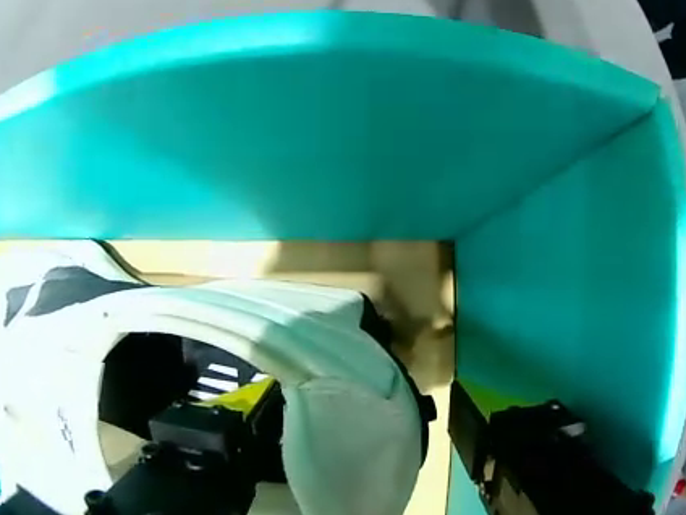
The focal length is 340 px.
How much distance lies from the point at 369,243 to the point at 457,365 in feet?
0.26

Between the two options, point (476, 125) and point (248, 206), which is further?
point (248, 206)

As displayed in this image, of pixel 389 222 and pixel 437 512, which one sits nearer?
pixel 389 222

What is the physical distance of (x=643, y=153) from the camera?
1.83 inches

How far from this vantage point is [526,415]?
0.232 feet

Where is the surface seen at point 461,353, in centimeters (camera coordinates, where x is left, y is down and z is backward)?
(-5.8, 4.8, -15.8)

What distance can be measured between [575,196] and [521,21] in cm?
21.8

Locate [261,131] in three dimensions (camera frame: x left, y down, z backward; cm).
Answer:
(1.7, -2.5, -6.5)

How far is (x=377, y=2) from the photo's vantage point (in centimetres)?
19.0

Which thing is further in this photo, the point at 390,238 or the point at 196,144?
the point at 390,238

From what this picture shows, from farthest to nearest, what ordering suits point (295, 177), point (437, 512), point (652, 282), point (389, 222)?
point (437, 512) → point (389, 222) → point (295, 177) → point (652, 282)

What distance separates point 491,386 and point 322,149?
0.11 m

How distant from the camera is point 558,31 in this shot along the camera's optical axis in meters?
0.19

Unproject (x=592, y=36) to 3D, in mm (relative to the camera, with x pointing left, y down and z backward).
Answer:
(-212, -198, -193)

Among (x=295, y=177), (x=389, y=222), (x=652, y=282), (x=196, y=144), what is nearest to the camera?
(x=652, y=282)

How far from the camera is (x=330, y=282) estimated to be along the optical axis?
0.17 meters

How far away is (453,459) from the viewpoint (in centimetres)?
16.3

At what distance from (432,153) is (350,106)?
1.05 inches

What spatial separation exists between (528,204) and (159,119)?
0.345 feet

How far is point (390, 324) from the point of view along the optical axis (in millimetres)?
170

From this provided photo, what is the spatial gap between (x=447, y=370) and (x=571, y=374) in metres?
0.10

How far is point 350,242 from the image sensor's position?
17.3cm

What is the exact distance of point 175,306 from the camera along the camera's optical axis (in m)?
0.09
